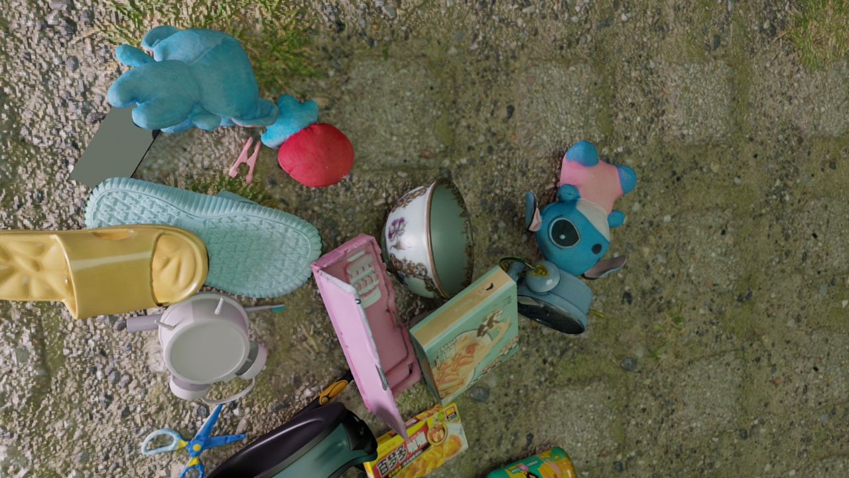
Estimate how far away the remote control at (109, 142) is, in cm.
72.2
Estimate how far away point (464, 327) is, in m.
0.789
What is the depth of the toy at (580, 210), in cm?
88.3
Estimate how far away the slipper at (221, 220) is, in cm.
73.7
